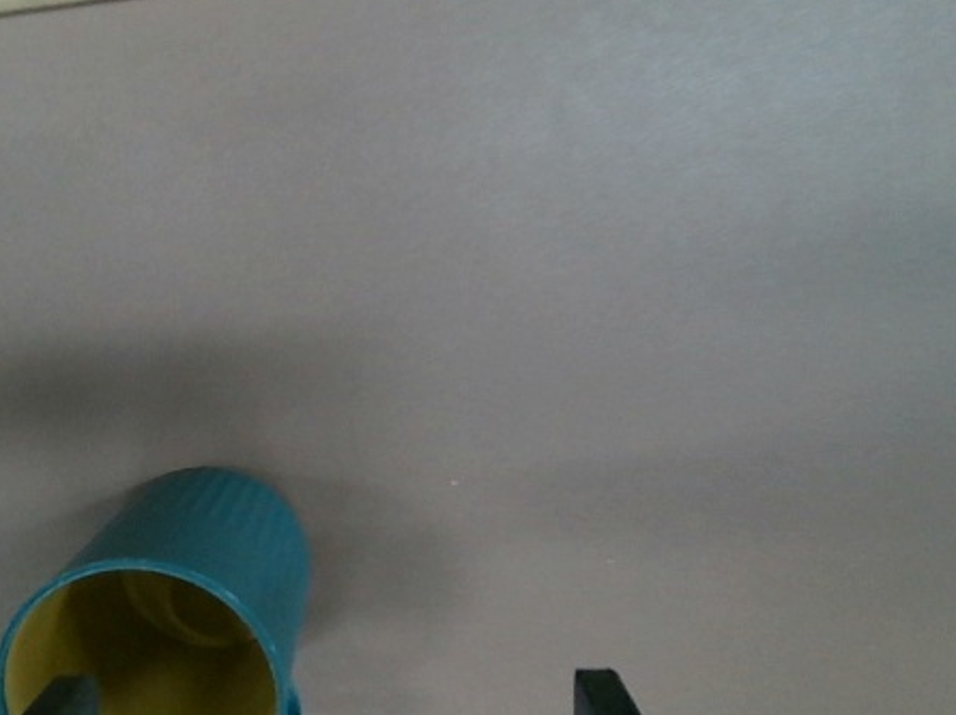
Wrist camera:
If the photo were rotated 180 degrees, which side would the cup end up on, right or left? -> right
Which half of the photo could you skip when looking for the cup, left or right? -> right
